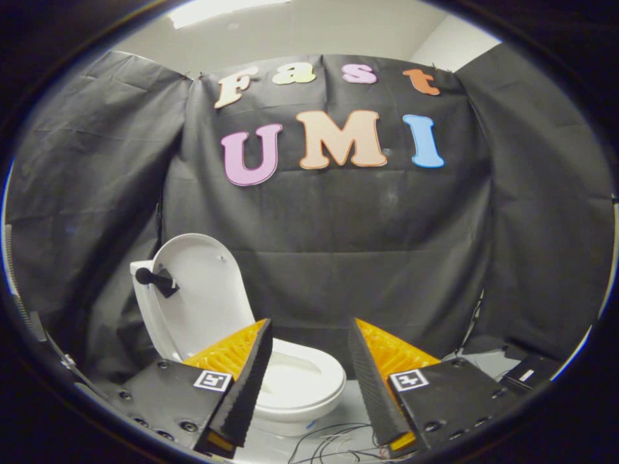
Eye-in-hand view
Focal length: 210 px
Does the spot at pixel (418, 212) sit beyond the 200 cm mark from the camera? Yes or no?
No
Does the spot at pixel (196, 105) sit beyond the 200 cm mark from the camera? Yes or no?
No
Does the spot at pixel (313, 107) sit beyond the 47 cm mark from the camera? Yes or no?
Yes
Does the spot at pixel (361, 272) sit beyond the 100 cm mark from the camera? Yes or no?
No
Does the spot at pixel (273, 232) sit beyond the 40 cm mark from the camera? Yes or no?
Yes
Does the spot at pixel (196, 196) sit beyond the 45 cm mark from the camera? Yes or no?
Yes
